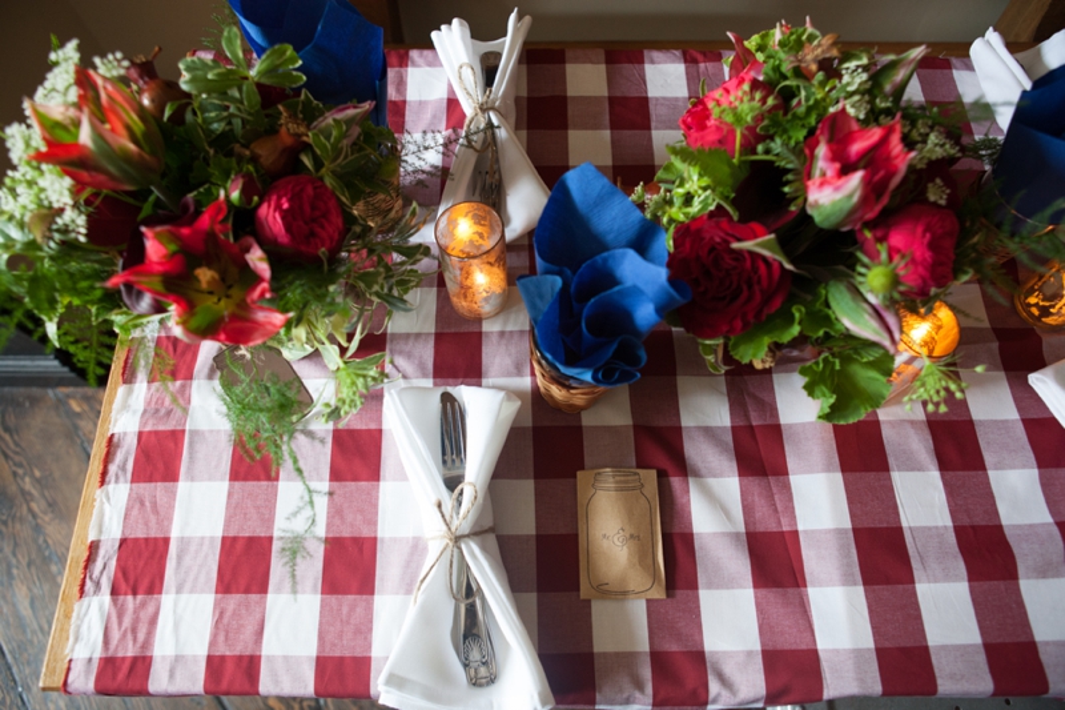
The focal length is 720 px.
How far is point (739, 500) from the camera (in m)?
0.52
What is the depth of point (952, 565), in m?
0.51
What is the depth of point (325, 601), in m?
0.50
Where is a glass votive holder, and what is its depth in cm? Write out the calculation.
Location: (473, 259)
Endpoints: (465, 203), (482, 319)
Size in the image = √((482 − 465)² + (319 − 203)²) = 117 px
Physical size ≈ 8.5 cm
Distance = focal length × physical size ÷ size in the image = 720 × 8.5 ÷ 117 = 52.3 cm
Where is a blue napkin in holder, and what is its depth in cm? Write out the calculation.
Location: (598, 280)
Endpoints: (587, 163), (603, 384)
Size in the image = √((603 − 587)² + (384 − 163)²) = 222 px
Physical size ≈ 13.0 cm
Distance = focal length × physical size ÷ size in the image = 720 × 13.0 ÷ 222 = 42.2 cm
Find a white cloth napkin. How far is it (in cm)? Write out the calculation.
Location: (502, 115)
Endpoints: (465, 21), (507, 240)
Size in the image = √((507 − 465)² + (240 − 21)²) = 223 px
Physical size ≈ 17.3 cm
Distance = focal length × physical size ÷ size in the image = 720 × 17.3 ÷ 223 = 55.9 cm
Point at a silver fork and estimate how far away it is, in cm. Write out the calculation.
Location: (475, 608)
Endpoints: (446, 392), (481, 685)
Size in the image = √((481 − 446)² + (685 − 392)²) = 295 px
Physical size ≈ 19.7 cm
Distance = focal length × physical size ÷ size in the image = 720 × 19.7 ÷ 295 = 48.1 cm
